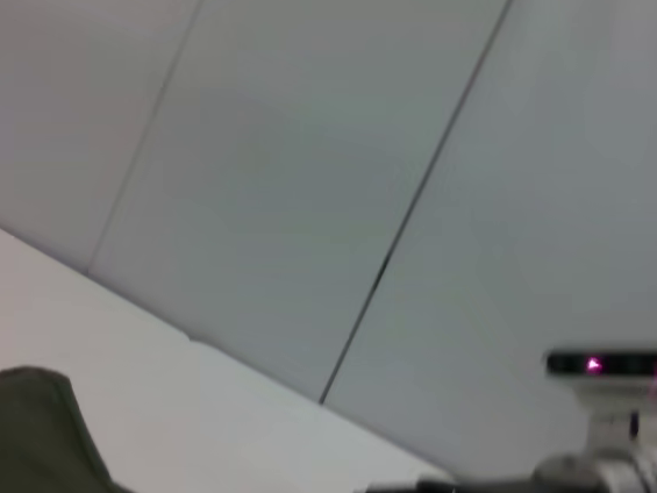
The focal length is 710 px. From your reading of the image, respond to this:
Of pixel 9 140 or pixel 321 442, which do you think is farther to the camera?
pixel 9 140

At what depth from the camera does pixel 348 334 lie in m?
0.863

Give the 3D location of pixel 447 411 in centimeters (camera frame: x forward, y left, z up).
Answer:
(82.9, -13.8, -19.2)

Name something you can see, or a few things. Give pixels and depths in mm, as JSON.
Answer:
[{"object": "grey panelled wall", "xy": [288, 149], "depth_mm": 895}]

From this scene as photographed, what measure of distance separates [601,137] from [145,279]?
58.7 centimetres

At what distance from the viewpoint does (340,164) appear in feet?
2.873

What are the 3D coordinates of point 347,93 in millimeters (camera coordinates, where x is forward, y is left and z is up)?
(877, -23, 188)

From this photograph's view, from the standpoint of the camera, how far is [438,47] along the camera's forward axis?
0.850 meters

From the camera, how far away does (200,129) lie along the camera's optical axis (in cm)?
92.9

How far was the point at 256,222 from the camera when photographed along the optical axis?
90.3 centimetres

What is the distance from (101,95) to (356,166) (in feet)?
1.232

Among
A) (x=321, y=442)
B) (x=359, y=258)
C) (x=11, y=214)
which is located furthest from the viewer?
(x=11, y=214)

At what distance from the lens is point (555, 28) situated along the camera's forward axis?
32.13 inches

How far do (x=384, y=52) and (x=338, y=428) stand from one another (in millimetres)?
450

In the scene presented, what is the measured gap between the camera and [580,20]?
0.809m

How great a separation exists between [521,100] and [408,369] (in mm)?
336

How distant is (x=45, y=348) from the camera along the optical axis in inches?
25.89
